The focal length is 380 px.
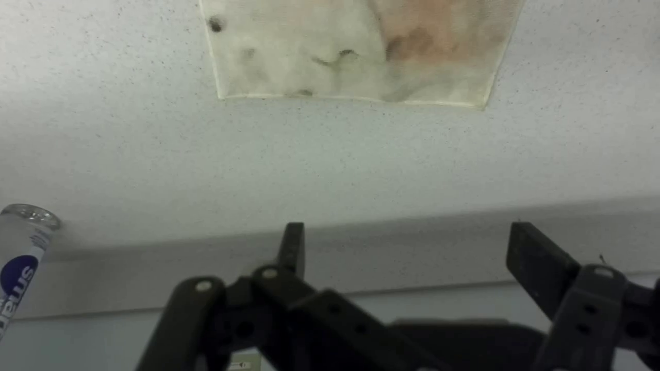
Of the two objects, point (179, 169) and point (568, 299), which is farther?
point (179, 169)

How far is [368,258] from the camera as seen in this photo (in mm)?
632

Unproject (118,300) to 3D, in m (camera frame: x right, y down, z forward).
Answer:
(-0.371, 0.200, 0.661)

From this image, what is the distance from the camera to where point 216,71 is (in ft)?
1.257

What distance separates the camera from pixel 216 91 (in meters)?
0.403

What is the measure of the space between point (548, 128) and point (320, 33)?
0.992 ft

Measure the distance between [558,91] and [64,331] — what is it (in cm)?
83.7

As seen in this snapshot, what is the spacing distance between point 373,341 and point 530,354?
36 millimetres

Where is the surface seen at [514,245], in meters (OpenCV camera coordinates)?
(0.075, 0.024, 0.156)

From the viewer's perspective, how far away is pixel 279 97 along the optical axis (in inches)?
16.14

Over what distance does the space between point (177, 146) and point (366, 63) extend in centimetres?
25.2

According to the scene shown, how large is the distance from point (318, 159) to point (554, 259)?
37.9 cm

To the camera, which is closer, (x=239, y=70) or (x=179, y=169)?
(x=239, y=70)

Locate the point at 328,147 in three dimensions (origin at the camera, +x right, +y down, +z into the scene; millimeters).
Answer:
(-3, -49, 474)

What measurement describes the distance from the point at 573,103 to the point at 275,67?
1.094ft

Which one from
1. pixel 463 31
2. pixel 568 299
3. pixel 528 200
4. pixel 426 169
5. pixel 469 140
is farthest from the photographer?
pixel 528 200

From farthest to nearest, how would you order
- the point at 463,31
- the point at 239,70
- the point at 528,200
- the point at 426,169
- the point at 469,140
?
the point at 528,200 > the point at 426,169 > the point at 469,140 > the point at 239,70 > the point at 463,31

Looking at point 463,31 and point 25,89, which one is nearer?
point 463,31

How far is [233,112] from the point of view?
427 mm

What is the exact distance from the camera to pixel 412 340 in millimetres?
85

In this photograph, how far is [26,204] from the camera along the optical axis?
1.822ft

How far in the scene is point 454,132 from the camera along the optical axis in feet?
1.509

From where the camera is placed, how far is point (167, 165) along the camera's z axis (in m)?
0.493
